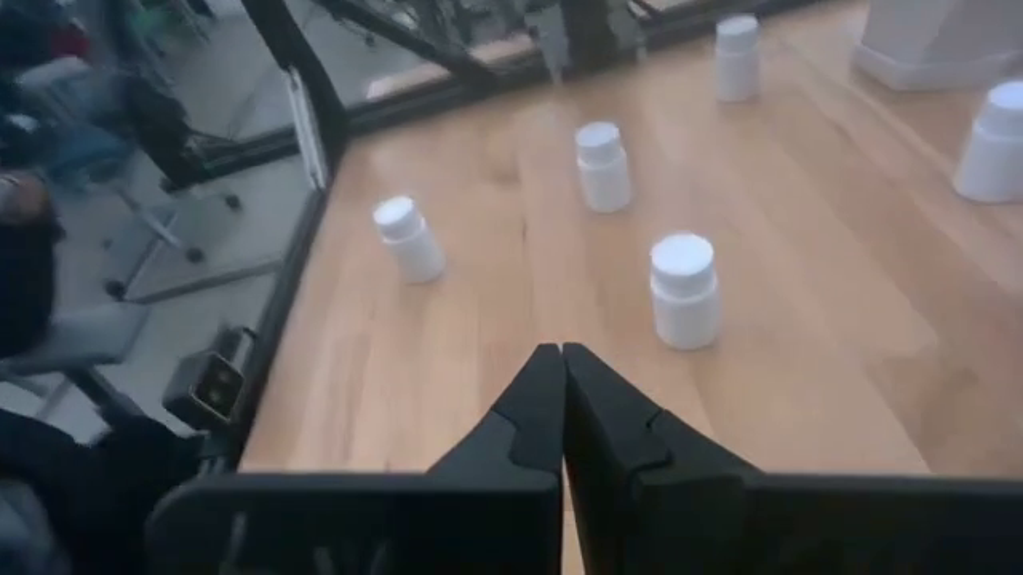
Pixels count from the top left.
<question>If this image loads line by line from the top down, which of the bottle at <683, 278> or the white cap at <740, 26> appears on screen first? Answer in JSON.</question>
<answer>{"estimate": "the white cap"}</answer>
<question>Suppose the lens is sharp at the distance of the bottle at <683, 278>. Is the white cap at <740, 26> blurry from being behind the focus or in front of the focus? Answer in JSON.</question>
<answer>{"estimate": "behind the focus"}</answer>
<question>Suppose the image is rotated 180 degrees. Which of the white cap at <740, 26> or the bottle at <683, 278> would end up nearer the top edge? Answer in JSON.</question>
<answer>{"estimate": "the bottle"}</answer>
